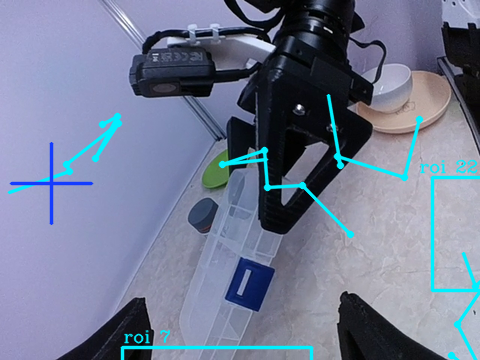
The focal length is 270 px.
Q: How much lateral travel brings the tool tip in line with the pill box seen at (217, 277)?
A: Roughly 0.6 inches to the left.
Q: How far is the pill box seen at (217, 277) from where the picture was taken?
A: The pill box seen at (217, 277) sits about 6.6 inches away.
